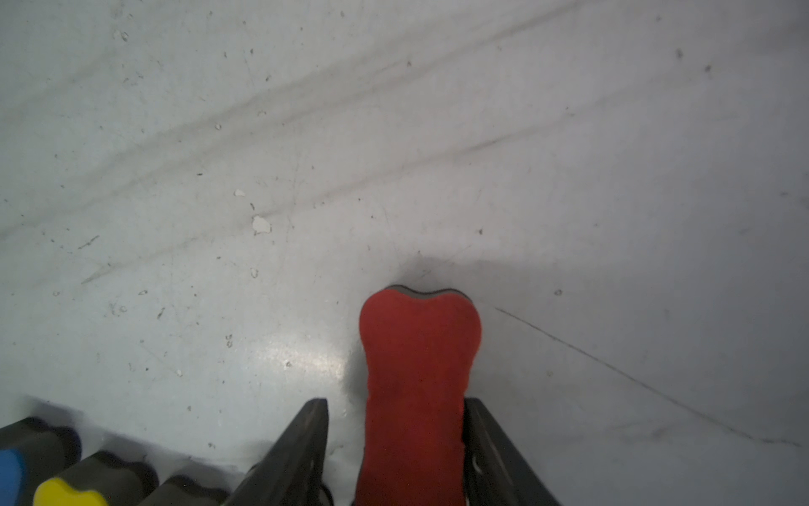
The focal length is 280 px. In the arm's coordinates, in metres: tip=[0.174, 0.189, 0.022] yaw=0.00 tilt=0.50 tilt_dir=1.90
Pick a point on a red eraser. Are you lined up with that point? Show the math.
Red eraser: at (418, 372)
Going straight down, the gripper lands at: (395, 414)
Gap right in the picture ~ 0.009 m
Gap up in the picture ~ 0.018 m
Picture right, in the arm's axes = (cos(yaw), sin(yaw)) = (cos(0.00), sin(0.00)) = (1.000, 0.000)
Picture up, in the arm's axes = (-sin(yaw), cos(yaw)) = (0.000, 1.000)
Move = gap right * picture right + gap up * picture up = 0.009 * (1.000, 0.000) + 0.018 * (0.000, 1.000) = (0.009, 0.018) m
New position = tip + move = (0.174, 0.189) + (0.009, 0.018) = (0.183, 0.207) m
Length of the move = sqrt(0.009**2 + 0.018**2) = 0.02012 m
Lined up (within 0.02 m)? 0.02012 >= 0.02, so no
